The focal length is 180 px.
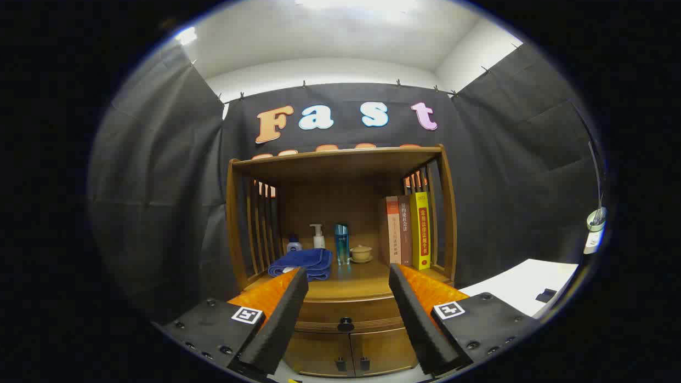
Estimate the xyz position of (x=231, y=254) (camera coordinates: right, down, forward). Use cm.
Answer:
(-28.7, 18.6, 38.1)

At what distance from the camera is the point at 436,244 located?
48.0cm

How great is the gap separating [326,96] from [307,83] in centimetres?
31.8

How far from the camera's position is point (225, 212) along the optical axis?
0.984 metres

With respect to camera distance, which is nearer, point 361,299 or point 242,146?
point 361,299

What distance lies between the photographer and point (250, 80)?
1.314 metres

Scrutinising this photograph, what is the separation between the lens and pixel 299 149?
44.53 inches

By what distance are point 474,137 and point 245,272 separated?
1.816 m

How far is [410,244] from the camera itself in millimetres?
564

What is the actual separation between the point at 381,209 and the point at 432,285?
1.906 ft

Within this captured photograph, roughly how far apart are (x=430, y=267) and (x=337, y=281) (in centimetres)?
30.5

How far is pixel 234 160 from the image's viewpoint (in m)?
0.455

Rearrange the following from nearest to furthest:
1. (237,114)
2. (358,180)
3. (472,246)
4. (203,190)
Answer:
(358,180)
(203,190)
(472,246)
(237,114)

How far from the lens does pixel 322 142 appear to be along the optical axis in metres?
1.145

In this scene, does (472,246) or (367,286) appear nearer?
(367,286)

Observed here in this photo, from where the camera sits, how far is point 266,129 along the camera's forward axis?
115.0 cm

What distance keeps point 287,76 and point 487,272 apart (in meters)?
2.675

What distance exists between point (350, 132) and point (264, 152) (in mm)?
602

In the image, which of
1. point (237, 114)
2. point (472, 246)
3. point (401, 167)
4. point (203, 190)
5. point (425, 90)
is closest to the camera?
point (401, 167)

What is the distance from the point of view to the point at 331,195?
2.562 feet

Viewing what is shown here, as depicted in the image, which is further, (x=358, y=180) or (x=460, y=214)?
(x=460, y=214)

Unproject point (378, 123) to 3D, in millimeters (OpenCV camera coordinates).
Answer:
(273, -571, 1196)

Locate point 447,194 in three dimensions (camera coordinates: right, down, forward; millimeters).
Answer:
(281, 8, 415)
